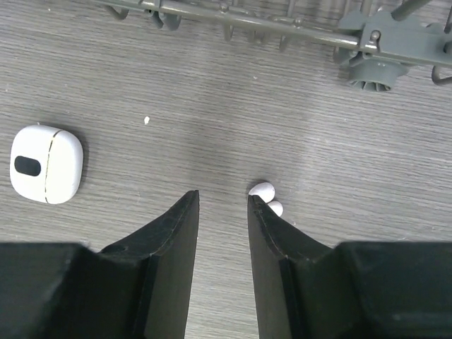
Find: distance between gripper tips and the white charging case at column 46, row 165. Round it.
Answer:
About 0.12m
